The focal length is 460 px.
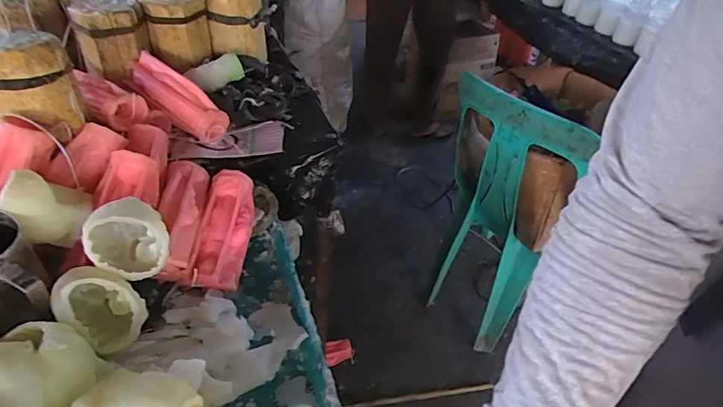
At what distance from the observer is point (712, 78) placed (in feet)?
0.778

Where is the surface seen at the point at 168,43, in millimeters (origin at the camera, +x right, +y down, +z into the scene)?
(-285, -235, 683)

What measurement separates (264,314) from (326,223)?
298 mm

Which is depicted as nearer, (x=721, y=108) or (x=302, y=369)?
(x=721, y=108)

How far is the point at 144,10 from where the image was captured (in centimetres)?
65.6

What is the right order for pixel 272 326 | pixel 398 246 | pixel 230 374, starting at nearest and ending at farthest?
pixel 230 374
pixel 272 326
pixel 398 246

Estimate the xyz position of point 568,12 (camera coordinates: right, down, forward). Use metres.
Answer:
(0.605, -0.559, 1.357)

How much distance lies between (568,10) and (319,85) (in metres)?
0.938

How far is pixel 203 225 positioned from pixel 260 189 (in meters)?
0.102

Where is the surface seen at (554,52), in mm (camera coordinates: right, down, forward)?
(544, -426, 1312)

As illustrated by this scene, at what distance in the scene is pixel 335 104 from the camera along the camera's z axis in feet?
6.399

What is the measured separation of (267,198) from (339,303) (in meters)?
0.920

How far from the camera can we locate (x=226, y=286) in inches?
19.98

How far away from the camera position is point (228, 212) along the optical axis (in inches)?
22.06

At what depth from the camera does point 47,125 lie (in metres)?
0.518

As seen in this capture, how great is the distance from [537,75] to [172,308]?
110.4 centimetres

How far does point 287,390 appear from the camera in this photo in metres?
0.439

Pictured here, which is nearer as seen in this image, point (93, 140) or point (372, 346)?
point (93, 140)

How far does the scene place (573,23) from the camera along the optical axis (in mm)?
1293

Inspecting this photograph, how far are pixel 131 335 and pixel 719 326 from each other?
0.527 m

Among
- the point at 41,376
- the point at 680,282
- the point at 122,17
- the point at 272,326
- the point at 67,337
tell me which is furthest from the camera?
the point at 122,17

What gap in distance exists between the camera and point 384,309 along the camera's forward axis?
51.96 inches

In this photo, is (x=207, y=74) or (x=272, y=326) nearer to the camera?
(x=272, y=326)
